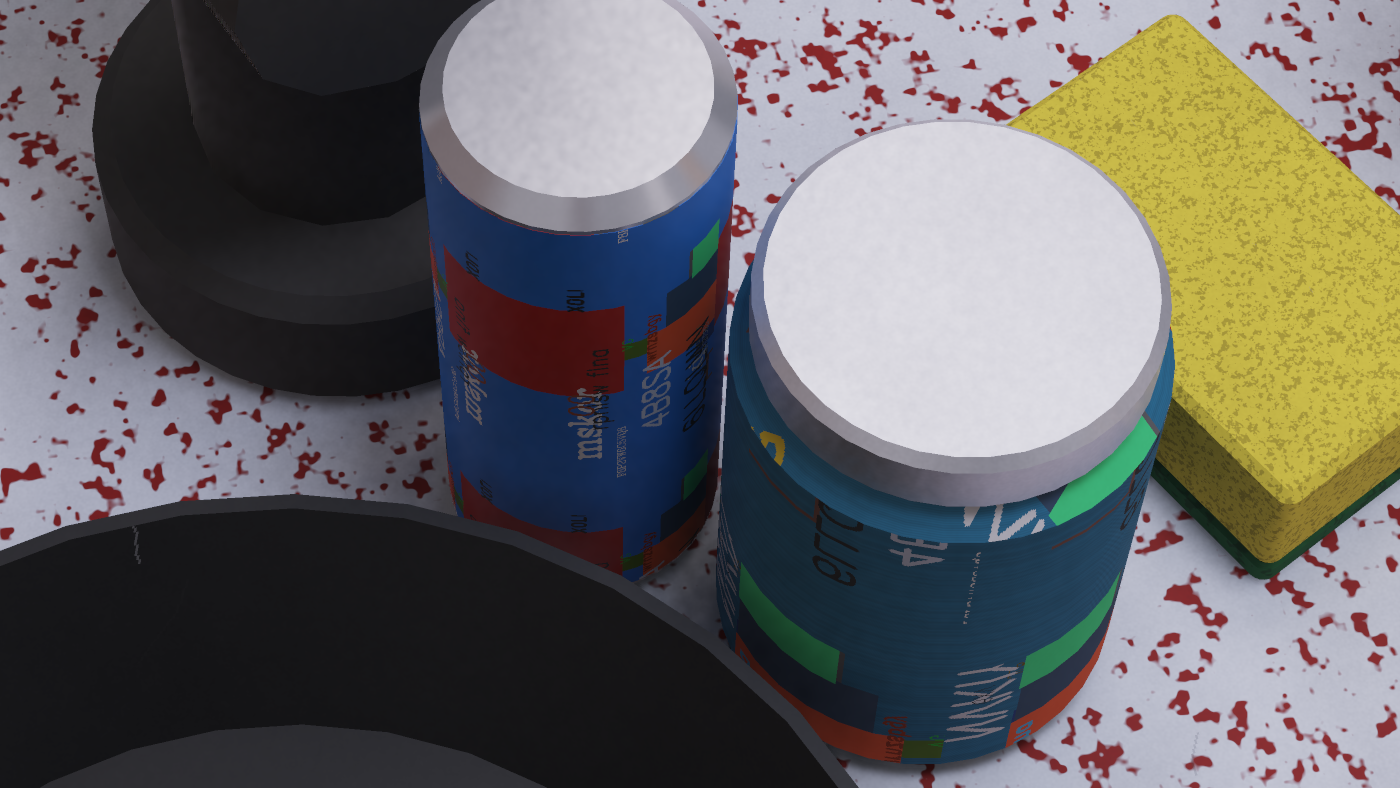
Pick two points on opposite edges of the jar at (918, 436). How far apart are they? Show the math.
True size ≈ 7.5 cm
Edges: (726, 384), (1143, 497)
Apparent size = sqrt((1143 - 726)^2 + (497 - 384)^2) = 432 px
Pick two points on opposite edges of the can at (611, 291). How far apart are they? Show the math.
True size ≈ 5.1 cm
Edges: (433, 291), (727, 291)
Apparent size = 727 - 433 = 294 px
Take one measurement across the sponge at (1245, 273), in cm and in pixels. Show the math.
True size ≈ 10.8 cm
Edges: (1145, 29), (1347, 519)
Apparent size = sqrt((1347 - 1145)^2 + (519 - 29)^2) = 530 px
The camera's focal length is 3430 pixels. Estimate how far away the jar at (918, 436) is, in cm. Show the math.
Distance = focal length * true size / apparent size = 3430 * 7.5 / 432 = 59.5 cm
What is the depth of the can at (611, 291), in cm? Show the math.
Distance = focal length * true size / apparent size = 3430 * 5.1 / 294 = 59.5 cm
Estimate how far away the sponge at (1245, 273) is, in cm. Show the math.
Distance = focal length * true size / apparent size = 3430 * 10.8 / 530 = 69.9 cm
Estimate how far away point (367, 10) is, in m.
0.59
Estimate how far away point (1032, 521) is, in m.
0.57
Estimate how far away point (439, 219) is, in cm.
58.0
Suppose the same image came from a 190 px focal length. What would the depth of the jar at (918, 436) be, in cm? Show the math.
Distance = focal length * true size / apparent size = 190 * 7.5 / 432 = 3.3 cm
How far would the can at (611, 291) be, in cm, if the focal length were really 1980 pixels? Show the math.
Distance = focal length * true size / apparent size = 1980 * 5.1 / 294 = 34.3 cm
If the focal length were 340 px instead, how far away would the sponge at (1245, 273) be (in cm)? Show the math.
Distance = focal length * true size / apparent size = 340 * 10.8 / 530 = 6.9 cm
